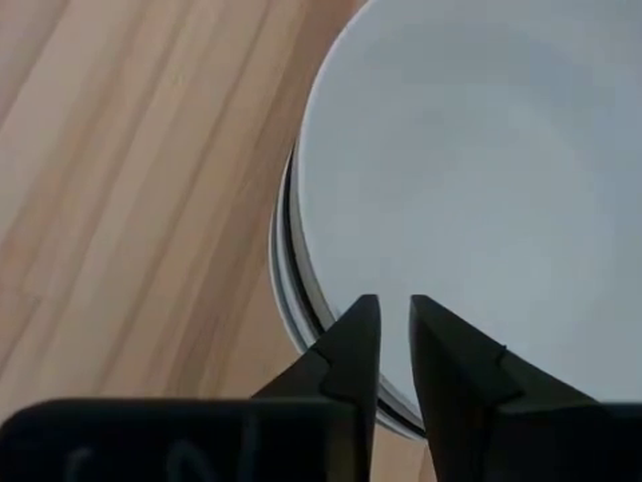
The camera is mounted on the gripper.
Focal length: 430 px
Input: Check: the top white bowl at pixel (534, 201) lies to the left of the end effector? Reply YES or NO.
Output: NO
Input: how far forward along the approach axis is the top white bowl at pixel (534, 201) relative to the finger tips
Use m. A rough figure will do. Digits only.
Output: 0.07
